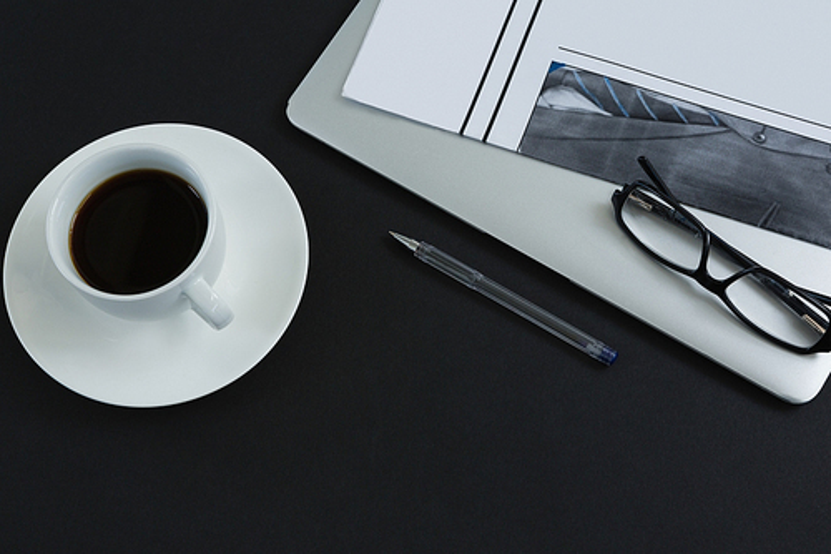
[request] ok so the white coffee cup near [168, 291] and the ballpoint pen near [509, 300], which one is further away from the camera in this shot
Tell me briefly.
[reply] I'd go with the ballpoint pen.
[request] What's the camera depth reading for the spot at pixel [59, 476]? Tell me briefly.
[reply] I'd estimate 21.9 inches.
[request] How far is the cup handle near [208, 305] from where the picture was taken? Tell me briefly.
[reply] Around 19.8 inches.
[request] How much distance separates the camera from the spot at pixel [271, 62]? Tell me briefly.
[reply] Looks like 24.1 inches.
[request] Estimate the distance that separates the cup handle near [208, 305] and the white coffee cup near [168, 291]. Tell me briefly.
[reply] roughly 0.8 inches
[request] Based on this photo, what's the distance between the ballpoint pen near [509, 300] and the spot at pixel [59, 476]? Tell me briefly.
[reply] It comes to 10.4 inches.
[request] how far away is the spot at pixel [542, 451] from the camera in this shot
Tell me briefly.
[reply] About 22.2 inches from the camera.
